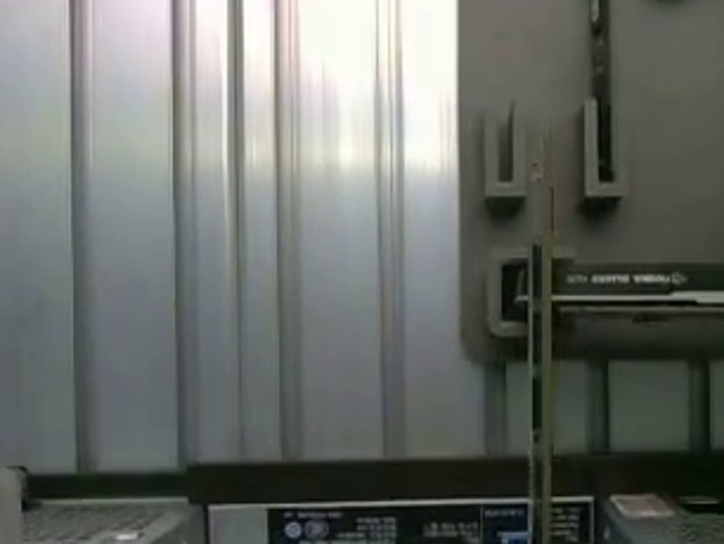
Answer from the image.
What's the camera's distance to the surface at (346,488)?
34 centimetres
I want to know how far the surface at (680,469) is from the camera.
33 centimetres
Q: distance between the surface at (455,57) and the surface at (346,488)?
17 centimetres
